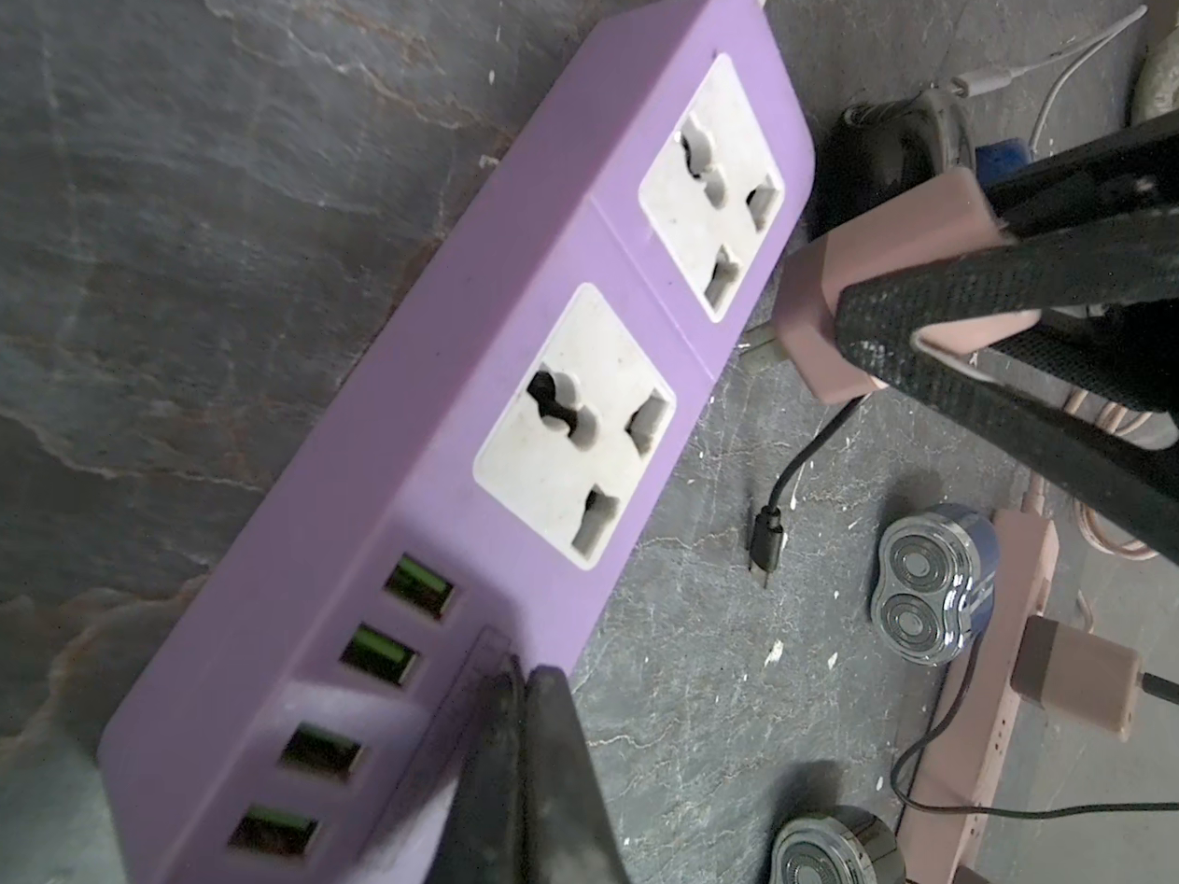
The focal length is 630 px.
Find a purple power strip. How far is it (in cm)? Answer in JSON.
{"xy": [374, 498], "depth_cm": 8.1}
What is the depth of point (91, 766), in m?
0.089
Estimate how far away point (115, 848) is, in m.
0.092
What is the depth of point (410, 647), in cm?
8.3
